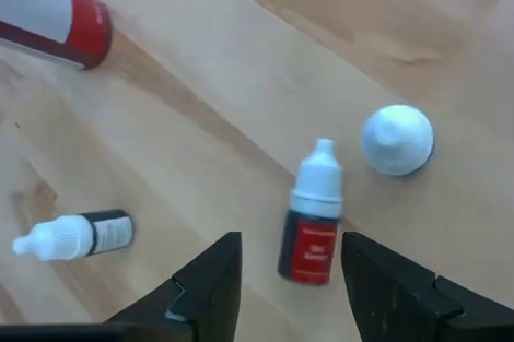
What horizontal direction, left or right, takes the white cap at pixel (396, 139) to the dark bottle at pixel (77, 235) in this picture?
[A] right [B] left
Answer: [B] left
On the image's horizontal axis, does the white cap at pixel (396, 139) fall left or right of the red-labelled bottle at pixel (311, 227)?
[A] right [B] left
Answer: [A] right
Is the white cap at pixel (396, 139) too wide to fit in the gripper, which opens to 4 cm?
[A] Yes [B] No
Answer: [B] No
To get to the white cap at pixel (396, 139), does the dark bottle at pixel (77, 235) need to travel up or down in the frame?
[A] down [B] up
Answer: [B] up
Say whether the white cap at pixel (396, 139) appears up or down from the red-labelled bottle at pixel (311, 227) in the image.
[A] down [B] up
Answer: [B] up
